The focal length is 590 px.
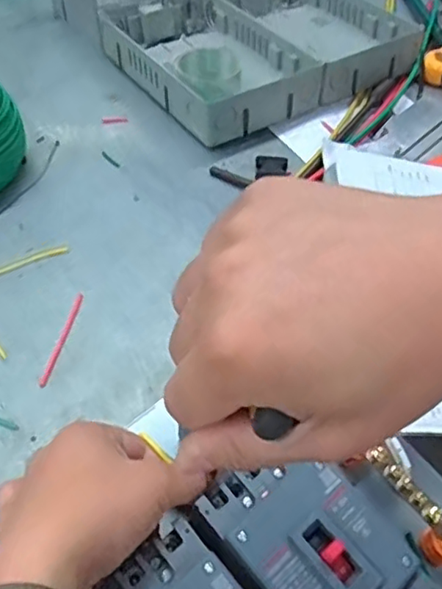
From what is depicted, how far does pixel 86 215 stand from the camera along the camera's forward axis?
25.33 inches

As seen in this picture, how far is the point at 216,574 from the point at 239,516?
1.26 inches

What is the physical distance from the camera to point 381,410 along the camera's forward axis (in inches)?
7.58

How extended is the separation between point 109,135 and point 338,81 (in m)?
0.306

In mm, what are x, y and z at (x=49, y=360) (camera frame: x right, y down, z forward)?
(-150, 58, 523)

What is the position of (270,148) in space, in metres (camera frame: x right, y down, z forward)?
(0.061, -0.179, 0.720)

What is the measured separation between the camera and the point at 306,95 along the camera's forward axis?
29.49 inches

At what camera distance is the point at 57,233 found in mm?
626

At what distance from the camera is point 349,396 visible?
187 mm

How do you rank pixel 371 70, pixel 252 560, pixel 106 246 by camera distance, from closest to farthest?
pixel 252 560 < pixel 106 246 < pixel 371 70

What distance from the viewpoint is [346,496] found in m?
0.337

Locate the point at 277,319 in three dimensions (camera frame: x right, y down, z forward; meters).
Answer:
(0.018, 0.008, 0.182)

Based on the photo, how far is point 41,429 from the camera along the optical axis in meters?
0.479

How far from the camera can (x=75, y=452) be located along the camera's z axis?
319 mm

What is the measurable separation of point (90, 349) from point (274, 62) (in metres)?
0.497

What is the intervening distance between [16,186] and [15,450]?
333 mm

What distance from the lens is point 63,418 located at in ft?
1.590

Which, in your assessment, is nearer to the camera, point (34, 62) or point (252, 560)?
point (252, 560)

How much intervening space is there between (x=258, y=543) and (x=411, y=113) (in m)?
0.587

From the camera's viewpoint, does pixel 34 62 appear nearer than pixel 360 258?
No

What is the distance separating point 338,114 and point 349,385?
64.7 cm

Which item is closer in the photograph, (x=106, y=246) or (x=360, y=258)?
(x=360, y=258)

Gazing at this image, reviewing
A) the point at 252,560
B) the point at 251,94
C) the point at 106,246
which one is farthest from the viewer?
the point at 251,94
